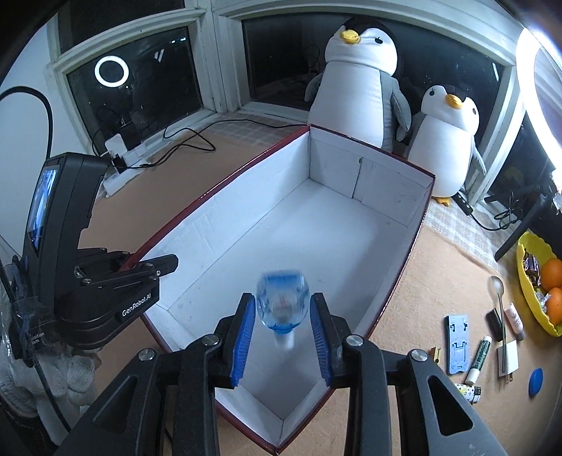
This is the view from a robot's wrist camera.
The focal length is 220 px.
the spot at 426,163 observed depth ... 28.6 centimeters
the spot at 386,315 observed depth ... 22.1 centimeters
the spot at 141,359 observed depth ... 6.1 centimeters
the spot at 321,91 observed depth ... 31.9 centimeters
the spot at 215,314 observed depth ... 23.1 centimeters
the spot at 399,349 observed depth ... 19.6 centimeters
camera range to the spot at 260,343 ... 21.1 centimeters
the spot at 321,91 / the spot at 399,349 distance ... 42.0 centimeters
